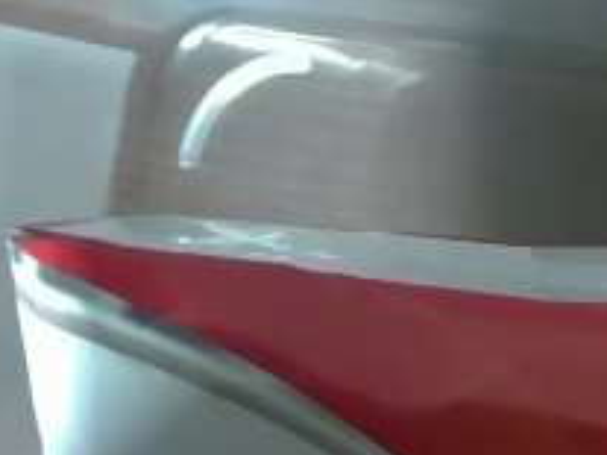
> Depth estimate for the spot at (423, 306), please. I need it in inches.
roughly 2.7 in
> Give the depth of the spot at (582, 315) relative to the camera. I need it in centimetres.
roughly 6.7 cm
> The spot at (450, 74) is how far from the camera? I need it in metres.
roughly 0.153 m
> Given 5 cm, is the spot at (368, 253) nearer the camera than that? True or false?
false
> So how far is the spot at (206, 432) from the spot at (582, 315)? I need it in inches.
roughly 1.1 in
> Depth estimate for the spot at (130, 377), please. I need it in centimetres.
roughly 7.1 cm
